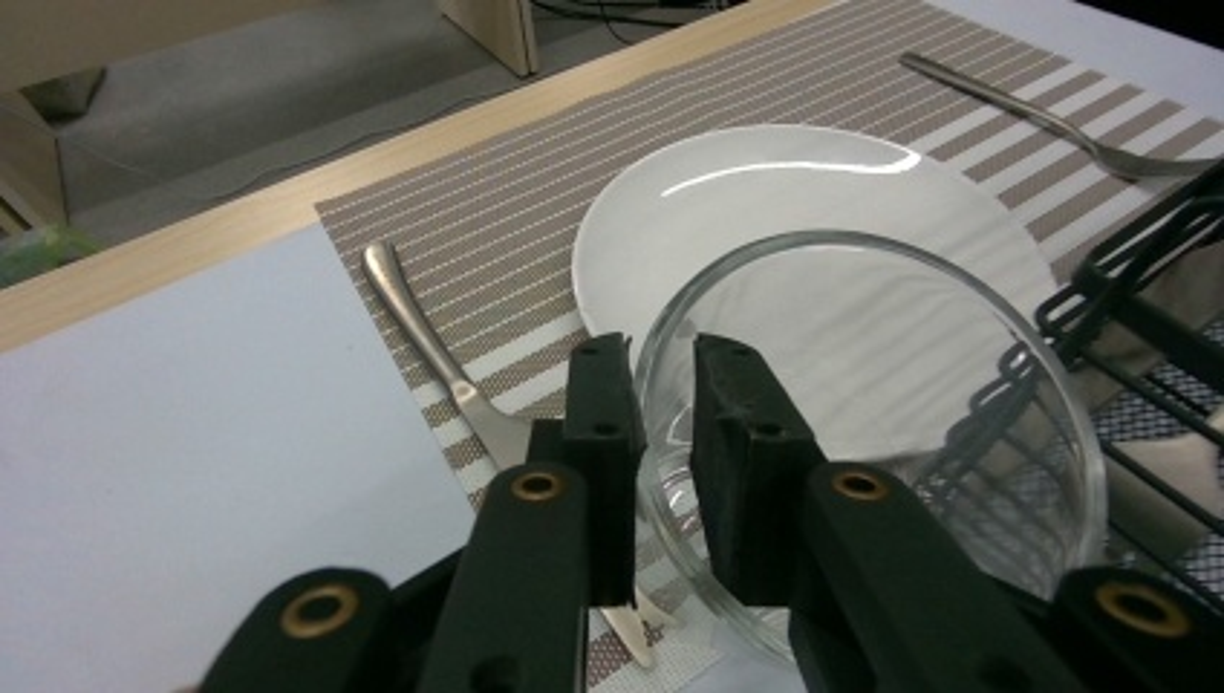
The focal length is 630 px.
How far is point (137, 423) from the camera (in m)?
0.261
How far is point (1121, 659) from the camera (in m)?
0.051
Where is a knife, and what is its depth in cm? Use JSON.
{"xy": [503, 431], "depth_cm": 24.2}
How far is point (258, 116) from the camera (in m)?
1.723
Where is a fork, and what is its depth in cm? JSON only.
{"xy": [1133, 166], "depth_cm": 32.3}
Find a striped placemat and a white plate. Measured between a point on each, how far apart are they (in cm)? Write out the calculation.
Striped placemat: at (477, 215), depth ≈ 33.3 cm
White plate: at (740, 183), depth ≈ 32.2 cm
Gap across the image ≈ 13.8 cm
Depth gap = 33.3 − 32.2 = 1.1 cm
Straight-line distance = √(gap across the image² + depth gap²) = √(13.8² + 1.1²) = 13.8 cm
